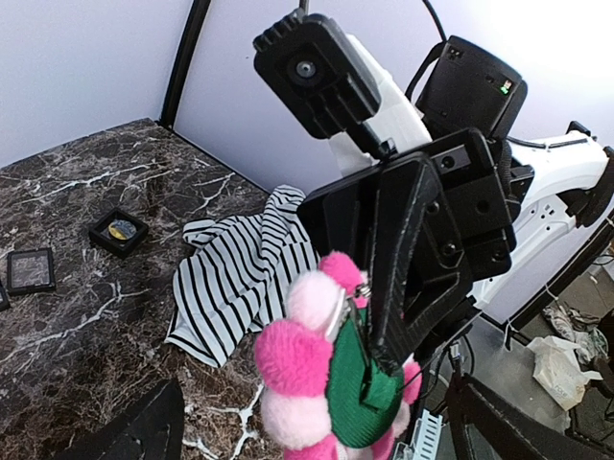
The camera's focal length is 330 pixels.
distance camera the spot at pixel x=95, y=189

Approx. 49.4 cm.

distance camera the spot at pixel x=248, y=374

Approx. 37.9 cm.

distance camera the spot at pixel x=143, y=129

Approx. 69.1 cm.

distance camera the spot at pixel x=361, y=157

Approx. 16.3 cm.

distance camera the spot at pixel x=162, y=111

Approx. 78.0 cm.

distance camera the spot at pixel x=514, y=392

Approx. 52.1 cm.

